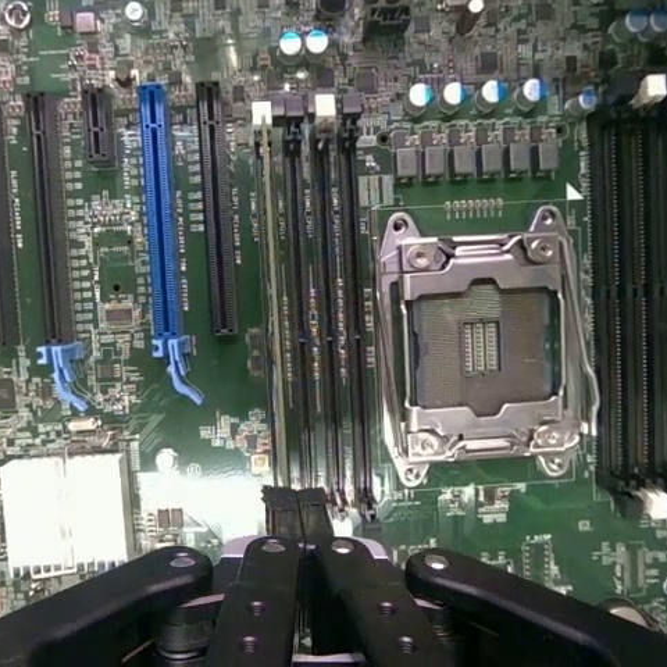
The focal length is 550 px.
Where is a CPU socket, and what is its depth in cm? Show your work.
Location: (485, 368)
Opposite edges: (478, 235), (493, 457)
Span in pixels = sqrt((493 - 478)^2 + (457 - 235)^2) = 223 px
True span: about 8.3 cm
Depth = focal length * true span / span in pixels = 550 * 8.3 / 223 = 20.5 cm
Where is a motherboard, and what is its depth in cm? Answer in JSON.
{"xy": [185, 256], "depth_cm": 20.3}
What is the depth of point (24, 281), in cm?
20.2
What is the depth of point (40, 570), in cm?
20.2
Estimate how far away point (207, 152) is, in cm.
19.8
